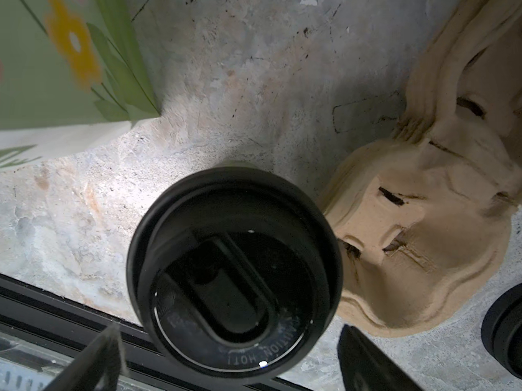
**After mirroring the image left-to-right, would the takeout coffee sit to the left or right of the pulp carrier?**
right

**Tap the takeout coffee on its side farthest from the pulp carrier. Does it scoot left or right as the camera sees it?**
right

**Cropping away the upper part of the picture bit by bit, which of the pulp carrier or the takeout coffee is the last to remain?**
the takeout coffee

**If I tell someone to run a cable straight from the camera to one object, which needs less cable, the takeout coffee or the pulp carrier?**
the takeout coffee

